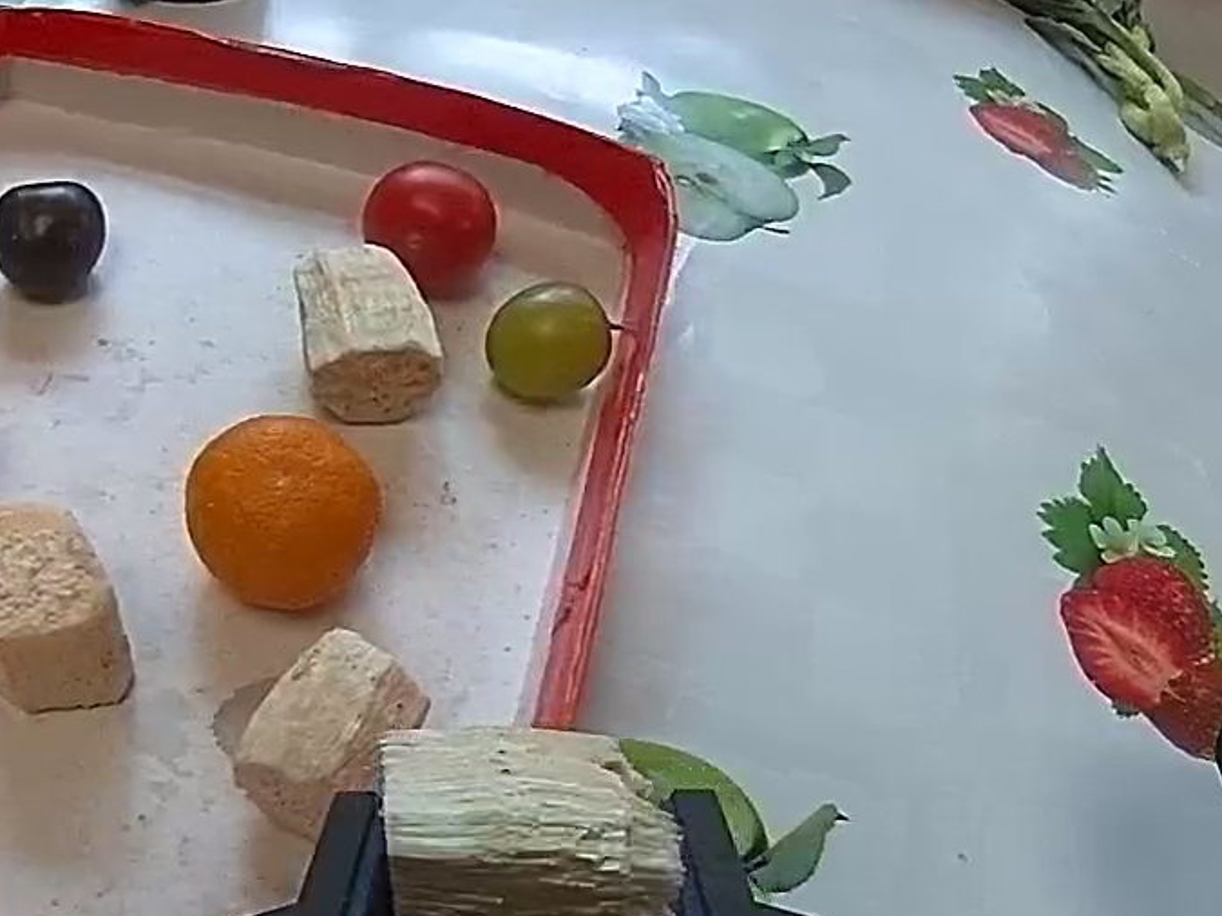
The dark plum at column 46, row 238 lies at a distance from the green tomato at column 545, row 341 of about 0.116 metres.
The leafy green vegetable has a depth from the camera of 0.478 metres.
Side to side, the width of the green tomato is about 0.028 metres.
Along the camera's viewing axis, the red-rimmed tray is 0.231 metres out.
